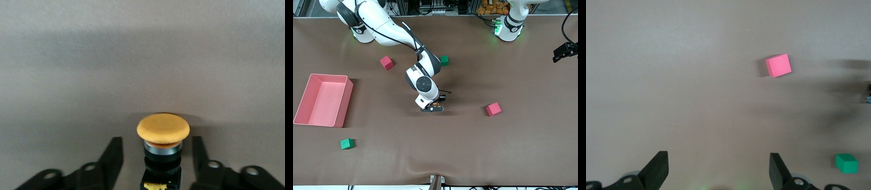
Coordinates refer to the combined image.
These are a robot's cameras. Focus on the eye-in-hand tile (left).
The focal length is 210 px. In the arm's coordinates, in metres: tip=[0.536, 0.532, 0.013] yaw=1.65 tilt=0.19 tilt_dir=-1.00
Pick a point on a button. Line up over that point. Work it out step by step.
Button: pixel (163, 128)
Spot straight below the gripper: (157, 145)
Error right in the image: about 0.009 m
Error up in the image: about 0.025 m
Image right, in the arm's axes = (cos(yaw), sin(yaw)) = (cos(1.65), sin(1.65)) = (-0.079, 0.997)
Image up, in the arm's axes = (-sin(yaw), cos(yaw)) = (-0.997, -0.079)
Move = error right * image right + error up * image up = 0.009 * (-0.079, 0.997) + 0.025 * (-0.997, -0.079) = (-0.026, 0.007) m
Goal = tip + move = (0.536, 0.532) + (-0.026, 0.007) = (0.510, 0.539) m
Distance to move = sqrt((-0.026)^2 + 0.007^2) = 0.027 m
Already lined up (within 0.02 m)? 0.027 >= 0.02, so no
